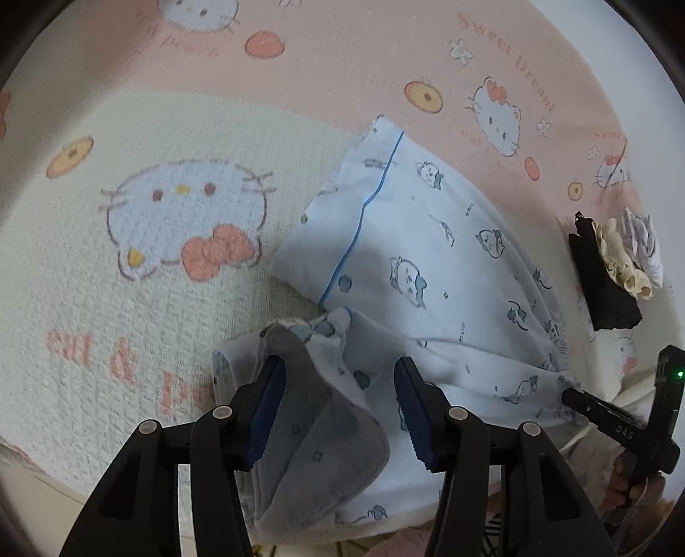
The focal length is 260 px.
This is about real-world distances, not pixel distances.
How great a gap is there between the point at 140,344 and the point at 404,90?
418mm

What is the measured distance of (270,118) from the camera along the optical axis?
21.0 cm

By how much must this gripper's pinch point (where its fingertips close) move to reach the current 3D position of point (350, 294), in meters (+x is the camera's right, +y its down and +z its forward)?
(0.007, -0.034, 0.022)

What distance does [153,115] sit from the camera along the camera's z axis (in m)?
0.164

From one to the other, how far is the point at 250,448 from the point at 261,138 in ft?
0.735

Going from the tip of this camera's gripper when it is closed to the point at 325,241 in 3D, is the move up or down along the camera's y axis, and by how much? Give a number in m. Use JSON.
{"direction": "up", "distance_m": 0.067}

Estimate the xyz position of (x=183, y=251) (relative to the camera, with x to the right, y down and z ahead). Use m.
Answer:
(-0.092, -0.024, 0.135)

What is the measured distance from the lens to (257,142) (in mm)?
188

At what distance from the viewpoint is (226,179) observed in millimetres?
164

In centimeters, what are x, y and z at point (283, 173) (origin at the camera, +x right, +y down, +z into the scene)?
(-4.2, -9.0, 18.1)

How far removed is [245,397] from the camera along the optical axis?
0.082 meters

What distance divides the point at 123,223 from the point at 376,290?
0.172 meters

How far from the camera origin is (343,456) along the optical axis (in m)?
0.090

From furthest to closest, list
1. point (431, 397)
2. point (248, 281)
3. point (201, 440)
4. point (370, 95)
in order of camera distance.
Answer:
point (370, 95), point (248, 281), point (431, 397), point (201, 440)

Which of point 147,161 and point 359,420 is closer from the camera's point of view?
point 359,420

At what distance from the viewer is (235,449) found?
2.46 inches

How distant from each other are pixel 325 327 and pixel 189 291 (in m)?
0.080

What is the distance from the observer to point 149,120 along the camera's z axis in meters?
0.160

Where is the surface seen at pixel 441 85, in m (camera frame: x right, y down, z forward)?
(0.159, -0.323, 0.294)

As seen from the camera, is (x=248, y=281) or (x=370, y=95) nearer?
(x=248, y=281)

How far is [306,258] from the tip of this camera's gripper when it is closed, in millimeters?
63

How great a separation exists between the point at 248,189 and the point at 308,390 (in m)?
0.138

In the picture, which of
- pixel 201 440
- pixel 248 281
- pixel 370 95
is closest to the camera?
pixel 201 440

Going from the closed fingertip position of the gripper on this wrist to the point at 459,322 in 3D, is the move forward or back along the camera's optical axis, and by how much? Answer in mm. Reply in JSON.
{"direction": "forward", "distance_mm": 44}

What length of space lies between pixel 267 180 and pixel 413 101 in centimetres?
27.9

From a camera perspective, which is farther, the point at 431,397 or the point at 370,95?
the point at 370,95

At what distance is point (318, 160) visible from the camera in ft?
0.659
